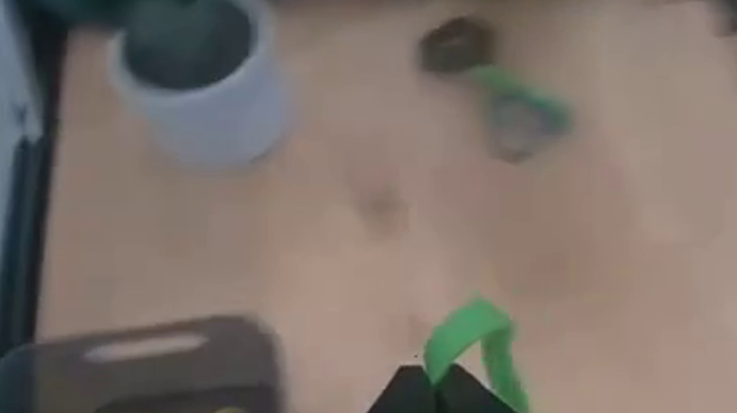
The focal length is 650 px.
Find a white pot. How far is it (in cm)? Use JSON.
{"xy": [219, 124], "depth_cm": 38.3}
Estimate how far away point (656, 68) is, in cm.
43.4
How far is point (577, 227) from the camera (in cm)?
39.3
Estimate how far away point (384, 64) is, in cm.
44.8
